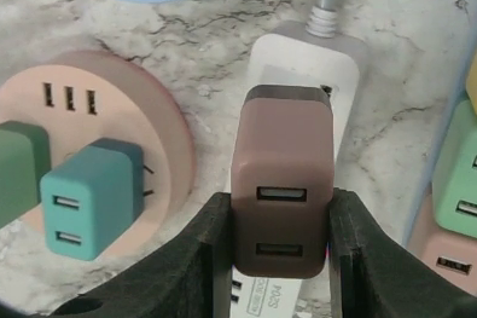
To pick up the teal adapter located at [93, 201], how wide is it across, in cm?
4.8 cm
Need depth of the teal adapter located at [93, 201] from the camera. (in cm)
21.9 cm
